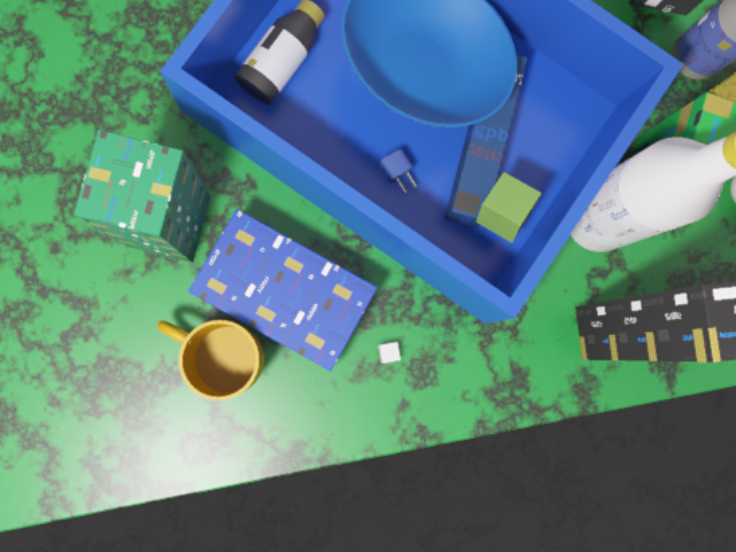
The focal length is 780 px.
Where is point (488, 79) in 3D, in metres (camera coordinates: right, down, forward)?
(0.124, -0.202, 0.810)

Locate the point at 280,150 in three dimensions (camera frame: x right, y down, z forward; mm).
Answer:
(-81, -116, 725)

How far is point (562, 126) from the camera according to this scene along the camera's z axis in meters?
0.87

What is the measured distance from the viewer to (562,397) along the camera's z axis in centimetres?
84.4

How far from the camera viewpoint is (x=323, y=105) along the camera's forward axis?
0.85 metres

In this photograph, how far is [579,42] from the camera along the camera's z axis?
0.81m

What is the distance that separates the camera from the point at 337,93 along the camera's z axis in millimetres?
855

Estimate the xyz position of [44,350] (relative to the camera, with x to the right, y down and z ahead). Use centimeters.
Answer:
(-33.5, 7.7, 80.6)

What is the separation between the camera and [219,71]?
830 millimetres

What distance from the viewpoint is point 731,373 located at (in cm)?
86.1

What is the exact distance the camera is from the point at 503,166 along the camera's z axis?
0.86 m

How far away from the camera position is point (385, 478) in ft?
5.56
